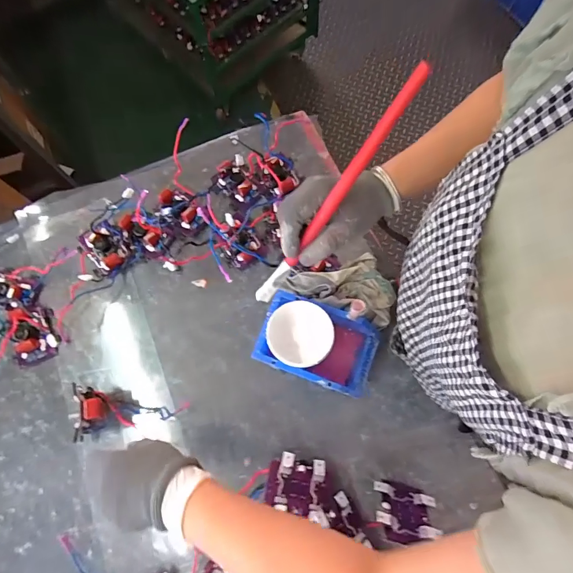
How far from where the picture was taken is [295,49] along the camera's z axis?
1688 millimetres

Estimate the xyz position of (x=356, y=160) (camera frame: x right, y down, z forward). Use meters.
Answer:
(0.064, -0.115, 0.341)

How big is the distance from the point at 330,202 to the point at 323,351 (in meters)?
0.24

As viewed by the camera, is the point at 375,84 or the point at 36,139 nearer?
the point at 36,139

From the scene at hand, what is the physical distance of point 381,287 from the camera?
634mm

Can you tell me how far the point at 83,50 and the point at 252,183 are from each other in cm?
131.2

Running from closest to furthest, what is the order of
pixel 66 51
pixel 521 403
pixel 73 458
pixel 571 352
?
pixel 571 352 → pixel 521 403 → pixel 73 458 → pixel 66 51

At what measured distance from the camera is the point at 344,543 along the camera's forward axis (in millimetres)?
329

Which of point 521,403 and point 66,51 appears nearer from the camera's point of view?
point 521,403

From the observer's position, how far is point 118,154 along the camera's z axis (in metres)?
1.79

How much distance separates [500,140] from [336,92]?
162.3 centimetres

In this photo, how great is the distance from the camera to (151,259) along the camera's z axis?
69.3cm

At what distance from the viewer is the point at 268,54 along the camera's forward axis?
63.09 inches

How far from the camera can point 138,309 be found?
66.4cm

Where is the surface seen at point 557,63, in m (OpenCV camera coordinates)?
(0.161, -0.132, 0.222)

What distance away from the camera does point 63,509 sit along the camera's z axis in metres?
0.58

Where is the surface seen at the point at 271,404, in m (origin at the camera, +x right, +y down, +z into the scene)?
(-0.024, 0.196, 0.619)

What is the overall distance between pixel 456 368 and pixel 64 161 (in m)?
2.02

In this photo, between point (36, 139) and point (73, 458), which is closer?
point (73, 458)

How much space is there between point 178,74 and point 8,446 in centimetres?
143.5

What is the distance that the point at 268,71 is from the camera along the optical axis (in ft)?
5.48

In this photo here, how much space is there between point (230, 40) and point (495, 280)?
1.56m

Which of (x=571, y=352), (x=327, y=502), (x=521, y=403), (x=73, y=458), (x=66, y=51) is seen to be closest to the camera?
(x=571, y=352)
